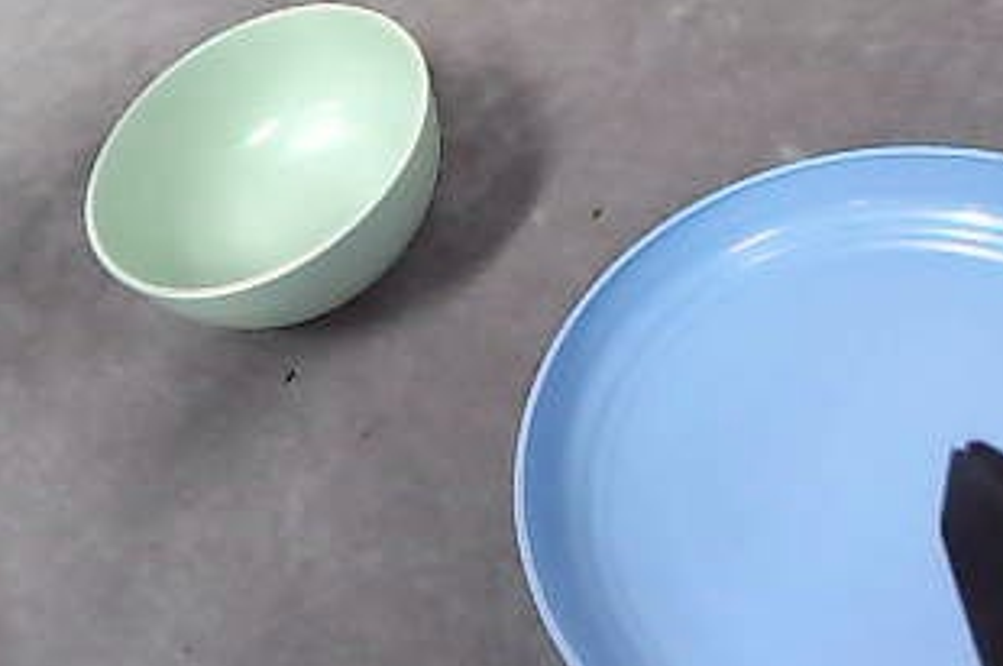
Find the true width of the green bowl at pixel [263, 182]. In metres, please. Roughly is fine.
About 0.13 metres.

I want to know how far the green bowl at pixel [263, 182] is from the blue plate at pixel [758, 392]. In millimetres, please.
224 millimetres

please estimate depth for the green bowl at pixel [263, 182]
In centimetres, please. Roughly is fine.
57 centimetres or so.

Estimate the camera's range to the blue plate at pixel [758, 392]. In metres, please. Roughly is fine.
I'd say 0.43 metres.

